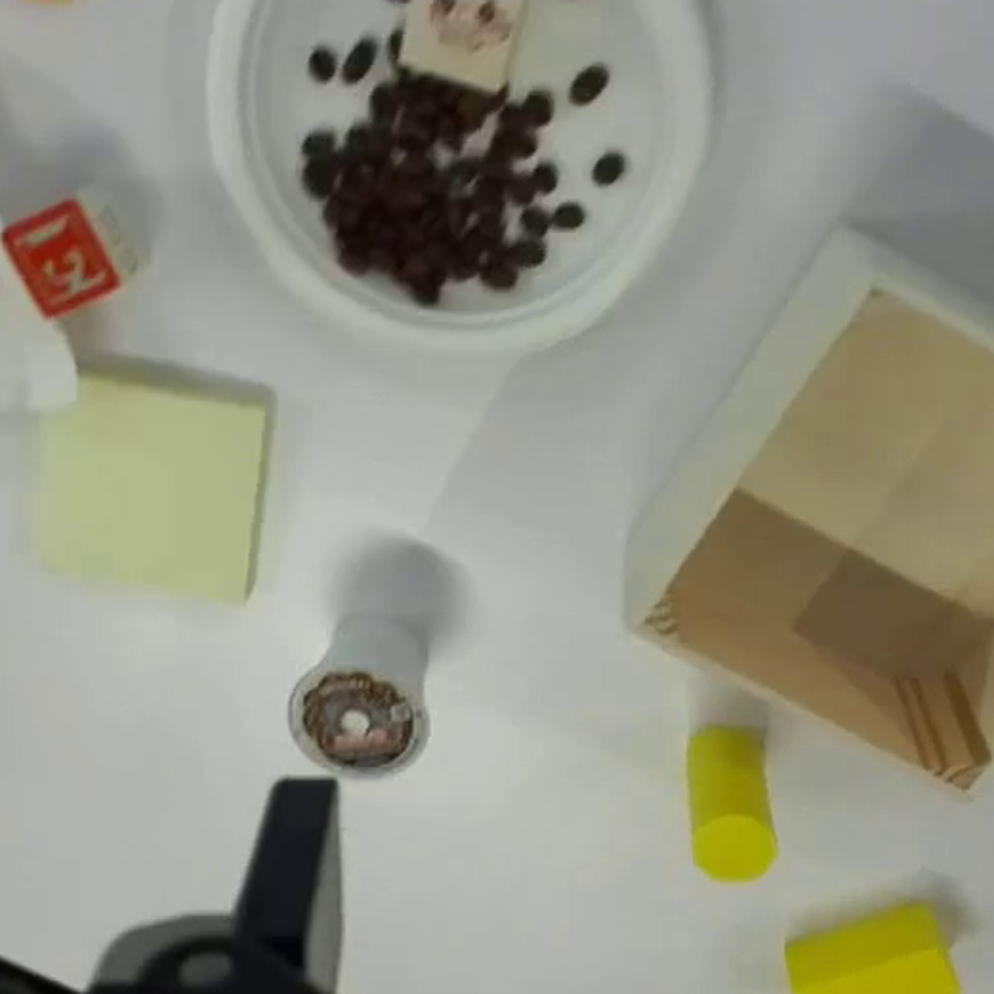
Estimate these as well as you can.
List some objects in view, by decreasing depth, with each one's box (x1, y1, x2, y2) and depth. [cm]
yellow sticky note pad: [29, 372, 269, 603], 51.0 cm
white paper cup: [288, 616, 429, 777], 49.7 cm
yellow cylinder: [687, 727, 777, 881], 48.0 cm

